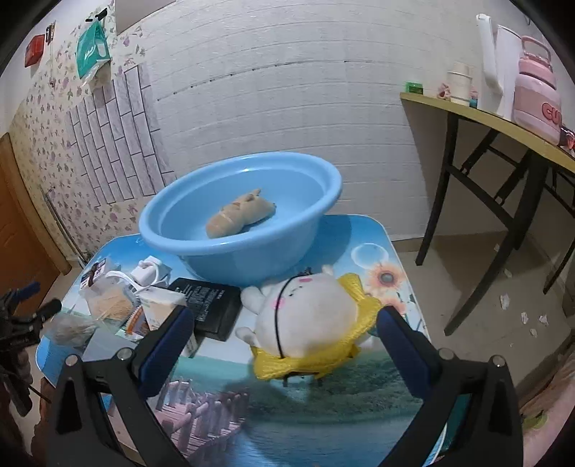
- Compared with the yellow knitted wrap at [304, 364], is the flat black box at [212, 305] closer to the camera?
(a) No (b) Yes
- (a)
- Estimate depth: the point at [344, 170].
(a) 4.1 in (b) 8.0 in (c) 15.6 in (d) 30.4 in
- (d)
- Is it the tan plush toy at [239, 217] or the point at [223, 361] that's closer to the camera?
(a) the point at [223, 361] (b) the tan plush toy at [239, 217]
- (a)
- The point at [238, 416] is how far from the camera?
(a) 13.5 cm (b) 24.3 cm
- (a)
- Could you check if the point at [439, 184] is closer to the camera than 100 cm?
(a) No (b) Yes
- (b)
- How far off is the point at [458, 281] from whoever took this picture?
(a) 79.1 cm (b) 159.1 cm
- (a)
